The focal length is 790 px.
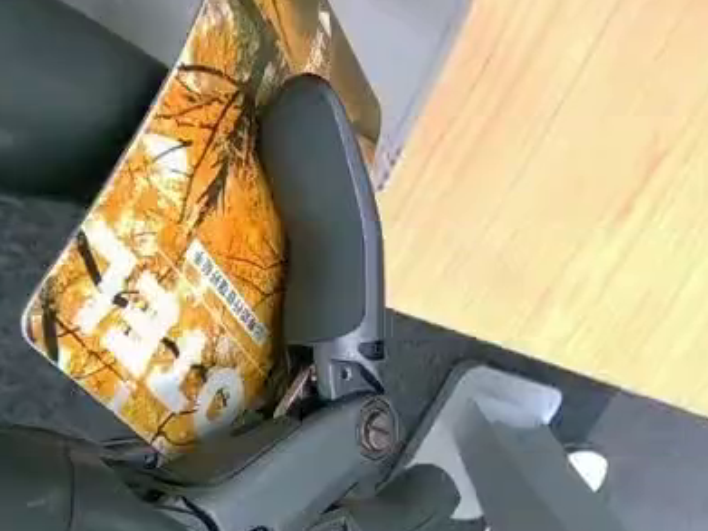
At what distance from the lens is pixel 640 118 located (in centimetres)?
30.0

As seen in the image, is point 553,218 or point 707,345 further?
point 707,345

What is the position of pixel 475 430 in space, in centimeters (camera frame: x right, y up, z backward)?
(21.5, -29.6, -140.9)

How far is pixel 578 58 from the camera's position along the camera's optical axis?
0.274 meters

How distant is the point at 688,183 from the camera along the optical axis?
330 mm

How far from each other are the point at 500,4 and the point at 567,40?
0.033 m

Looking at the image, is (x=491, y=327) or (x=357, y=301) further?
(x=491, y=327)

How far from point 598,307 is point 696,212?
2.28 inches

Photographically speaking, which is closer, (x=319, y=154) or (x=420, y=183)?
(x=319, y=154)

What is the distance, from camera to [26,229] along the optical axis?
0.971 metres

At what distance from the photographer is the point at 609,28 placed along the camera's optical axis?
274 millimetres

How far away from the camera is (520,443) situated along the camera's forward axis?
4.598ft

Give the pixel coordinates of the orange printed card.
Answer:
[185, 261]

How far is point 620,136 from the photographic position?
0.300 metres

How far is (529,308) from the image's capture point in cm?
31.7

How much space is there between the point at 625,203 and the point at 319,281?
220 mm

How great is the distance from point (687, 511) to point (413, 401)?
3.658 feet

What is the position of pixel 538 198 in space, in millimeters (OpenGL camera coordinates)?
(68, 25, -293)
